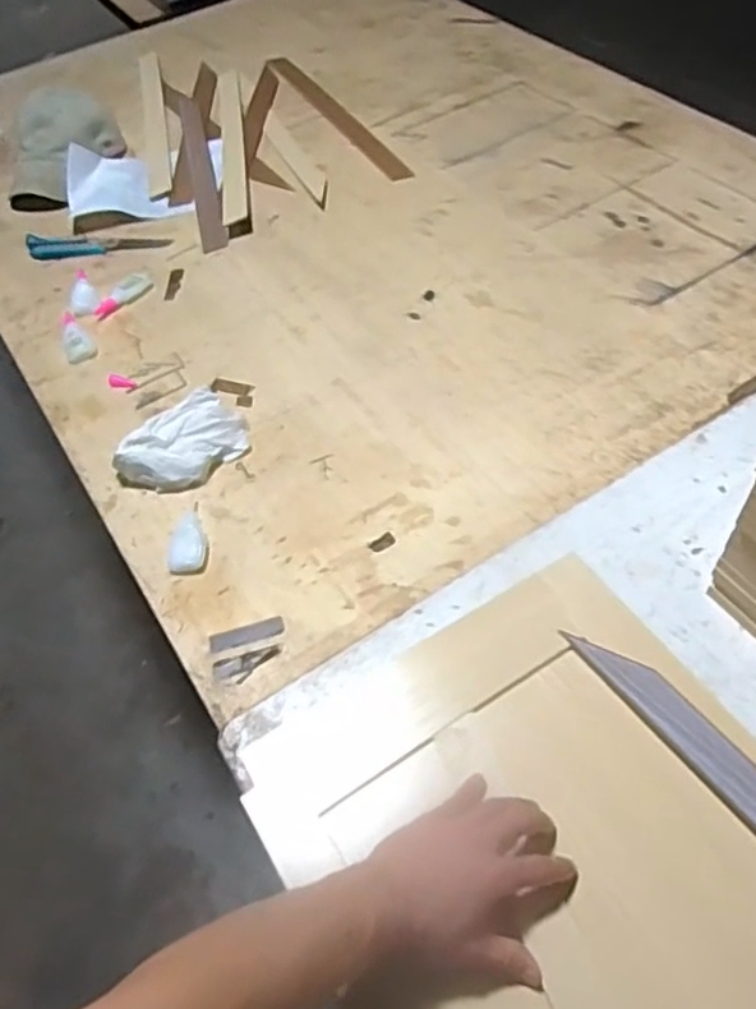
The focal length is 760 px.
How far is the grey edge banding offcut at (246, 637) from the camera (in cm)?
78.9
